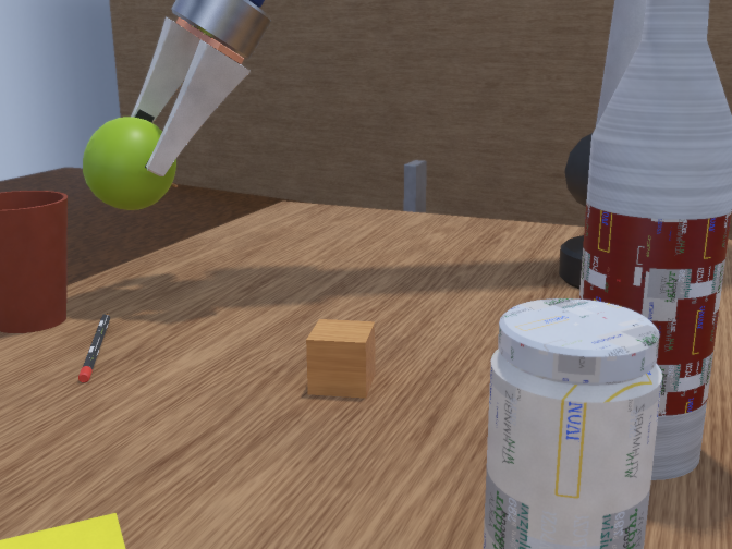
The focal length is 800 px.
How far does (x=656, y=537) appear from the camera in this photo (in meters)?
0.397

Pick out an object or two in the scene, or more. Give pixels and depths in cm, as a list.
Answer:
- block (341, 358): 54.5 cm
- pencil (94, 350): 61.9 cm
- jar (571, 427): 31.4 cm
- cup (20, 256): 65.0 cm

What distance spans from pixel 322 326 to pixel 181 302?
0.228 m

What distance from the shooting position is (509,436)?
0.333 metres

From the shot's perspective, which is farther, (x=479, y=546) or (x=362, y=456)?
(x=362, y=456)

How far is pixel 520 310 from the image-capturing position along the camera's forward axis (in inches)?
13.87

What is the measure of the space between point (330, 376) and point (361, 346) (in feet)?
0.103

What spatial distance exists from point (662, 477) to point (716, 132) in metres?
0.192

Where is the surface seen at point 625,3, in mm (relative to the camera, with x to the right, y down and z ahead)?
(233, -242, 713)

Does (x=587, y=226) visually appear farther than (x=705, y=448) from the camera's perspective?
No

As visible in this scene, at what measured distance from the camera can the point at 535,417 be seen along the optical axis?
32.0 centimetres

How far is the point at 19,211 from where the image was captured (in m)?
0.637

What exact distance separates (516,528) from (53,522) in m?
0.238

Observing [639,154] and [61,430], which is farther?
[61,430]

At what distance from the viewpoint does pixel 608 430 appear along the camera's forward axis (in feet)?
1.030

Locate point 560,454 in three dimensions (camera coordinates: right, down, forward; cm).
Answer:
(7.8, 7.2, 31.9)

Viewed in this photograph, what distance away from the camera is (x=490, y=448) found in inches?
13.83

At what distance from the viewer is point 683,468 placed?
45.0 cm
